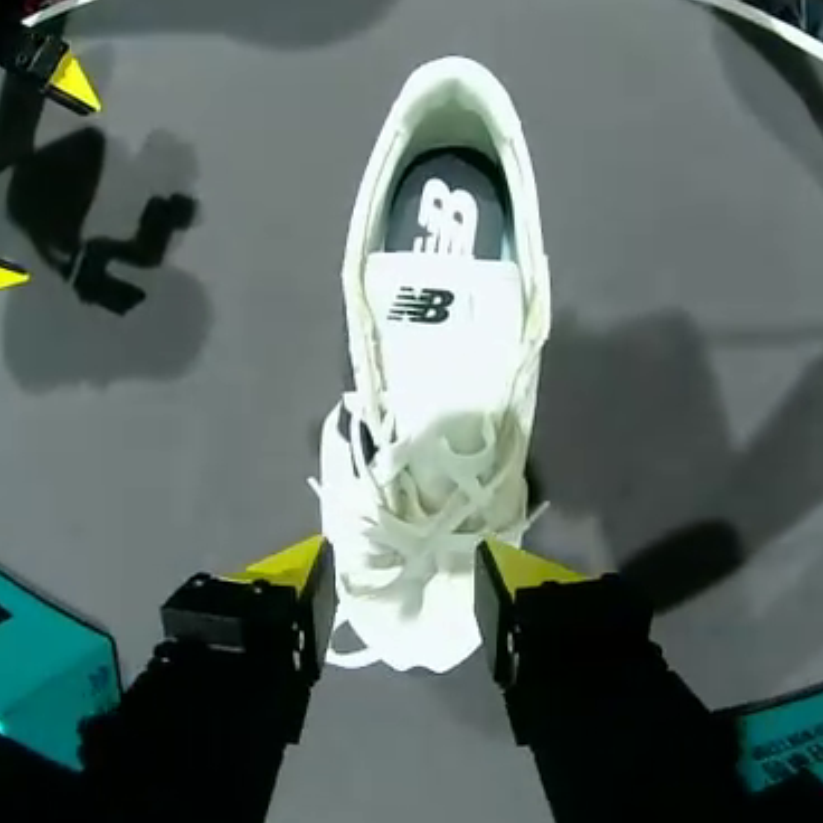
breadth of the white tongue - 0.051 metres.
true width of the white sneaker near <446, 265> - 0.070 metres.
